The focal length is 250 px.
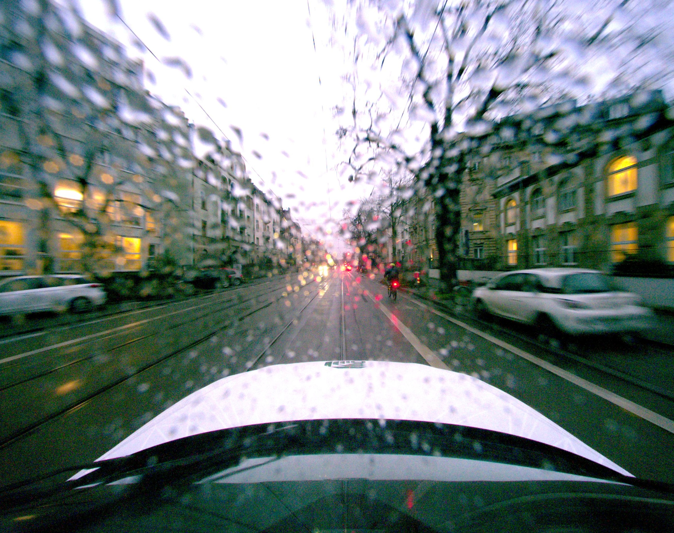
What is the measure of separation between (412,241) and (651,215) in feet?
136

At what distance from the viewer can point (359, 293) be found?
13749 mm

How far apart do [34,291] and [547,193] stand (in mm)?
27763

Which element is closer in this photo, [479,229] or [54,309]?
[54,309]

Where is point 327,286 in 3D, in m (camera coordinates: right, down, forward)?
(-1.05, 1.57, 18.41)

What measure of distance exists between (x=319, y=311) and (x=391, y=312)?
2445 millimetres

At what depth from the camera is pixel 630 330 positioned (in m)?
4.89

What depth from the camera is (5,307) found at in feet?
26.8

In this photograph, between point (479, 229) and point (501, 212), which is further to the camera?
point (479, 229)

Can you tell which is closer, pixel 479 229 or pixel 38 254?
pixel 38 254

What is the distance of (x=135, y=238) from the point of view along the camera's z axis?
21.7 metres

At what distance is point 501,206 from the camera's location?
23416mm

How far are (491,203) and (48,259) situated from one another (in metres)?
42.4

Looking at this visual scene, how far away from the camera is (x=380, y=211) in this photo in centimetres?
2456

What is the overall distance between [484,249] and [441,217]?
2551 cm

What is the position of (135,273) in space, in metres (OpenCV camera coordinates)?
(-16.01, 0.64, 19.60)

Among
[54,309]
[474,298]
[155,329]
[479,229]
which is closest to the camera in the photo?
[155,329]

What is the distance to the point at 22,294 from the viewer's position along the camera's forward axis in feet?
27.7

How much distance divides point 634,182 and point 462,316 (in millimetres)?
13466

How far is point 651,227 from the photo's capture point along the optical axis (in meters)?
12.1

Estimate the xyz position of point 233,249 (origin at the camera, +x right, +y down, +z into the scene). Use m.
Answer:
(-15.03, -2.05, 34.96)

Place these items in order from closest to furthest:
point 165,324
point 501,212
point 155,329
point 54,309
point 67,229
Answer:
1. point 155,329
2. point 165,324
3. point 54,309
4. point 67,229
5. point 501,212

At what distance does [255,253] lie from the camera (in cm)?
4362
